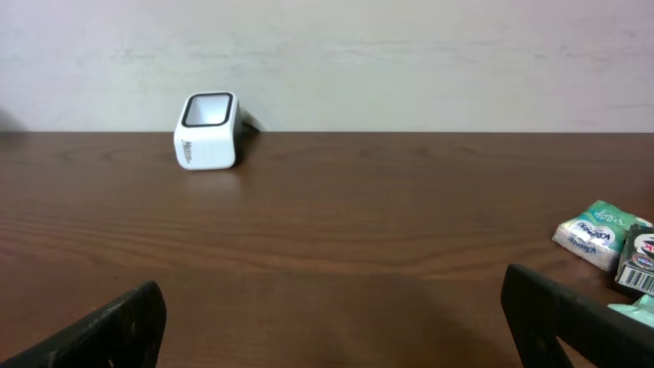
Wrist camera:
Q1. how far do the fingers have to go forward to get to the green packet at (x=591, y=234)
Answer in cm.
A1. It's 19.6 centimeters.

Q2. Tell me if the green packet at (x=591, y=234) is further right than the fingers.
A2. Yes.

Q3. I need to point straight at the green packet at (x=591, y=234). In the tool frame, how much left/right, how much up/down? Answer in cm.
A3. Move 25.5 centimeters right and 10.5 centimeters down.

